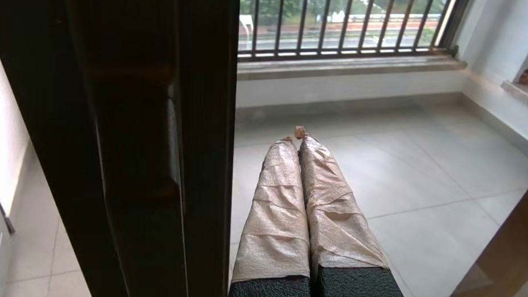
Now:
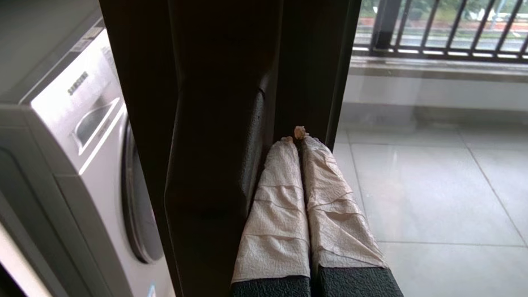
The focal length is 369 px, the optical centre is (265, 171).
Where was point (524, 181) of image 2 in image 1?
[358, 161]
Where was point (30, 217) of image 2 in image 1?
out of view
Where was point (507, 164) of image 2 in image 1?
[343, 148]
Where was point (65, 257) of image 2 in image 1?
out of view
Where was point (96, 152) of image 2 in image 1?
out of view
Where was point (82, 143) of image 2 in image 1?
out of view
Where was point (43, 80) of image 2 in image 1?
out of view
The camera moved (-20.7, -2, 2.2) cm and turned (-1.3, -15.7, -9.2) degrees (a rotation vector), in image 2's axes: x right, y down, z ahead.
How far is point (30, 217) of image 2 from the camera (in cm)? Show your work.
In image 1: out of view, so can't triangulate
Depth by eye ≈ 61.2 cm
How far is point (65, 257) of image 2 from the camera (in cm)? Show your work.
In image 1: out of view, so can't triangulate
Depth by eye ≈ 68.4 cm
